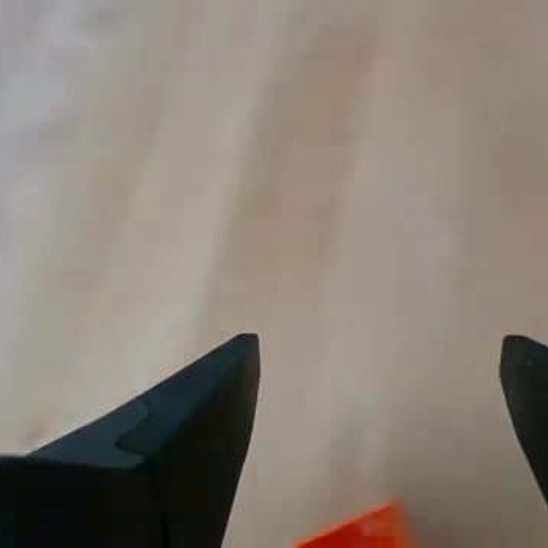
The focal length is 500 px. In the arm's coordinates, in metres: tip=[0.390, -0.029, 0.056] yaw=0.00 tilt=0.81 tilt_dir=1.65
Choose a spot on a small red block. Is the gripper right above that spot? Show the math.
Small red block: pixel (353, 527)
Spot straight below the gripper: (380, 416)
Error right in the picture ~ -0.010 m
Error up in the picture ~ -0.033 m
Picture right, in the arm's axes = (cos(yaw), sin(yaw)) = (cos(0.00), sin(0.00)) = (1.000, 0.000)
Picture up, in the arm's axes = (-sin(yaw), cos(yaw)) = (0.000, 1.000)
Move = error right * picture right + error up * picture up = -0.010 * (1.000, 0.000) + (-0.033) * (0.000, 1.000) = (-0.010, -0.033) m
Goal = tip + move = (0.390, -0.029) + (-0.010, -0.033) = (0.380, -0.062) m
Distance to move = sqrt((-0.010)**2 + (-0.033)**2) = 0.034 m
Lined up (within 0.02 m)? 0.034 >= 0.02, so no
